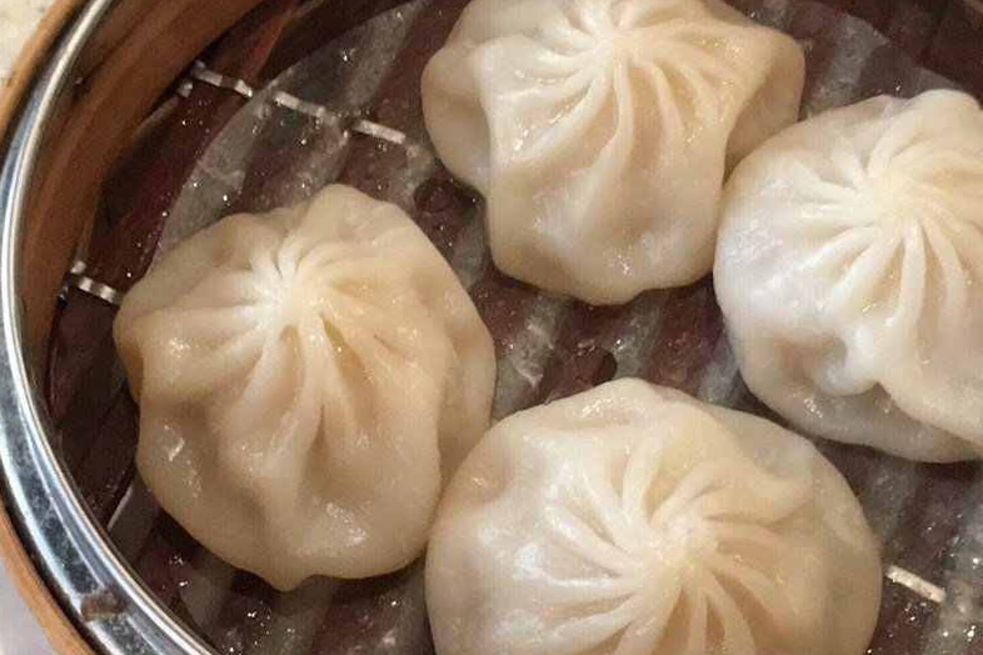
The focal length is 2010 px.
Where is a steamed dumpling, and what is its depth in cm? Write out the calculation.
Position in the image: (648, 590)
Edge pixels: (425, 586), (879, 590)
Size in the image = √((879 - 425)² + (590 - 586)²) = 454 px
Physical size ≈ 5.7 cm
Distance from the camera = focal length · physical size / size in the image = 2010 · 5.7 / 454 = 25.2 cm
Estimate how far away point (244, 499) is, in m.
0.269
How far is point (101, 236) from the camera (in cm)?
28.5
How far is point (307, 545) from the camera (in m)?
0.264
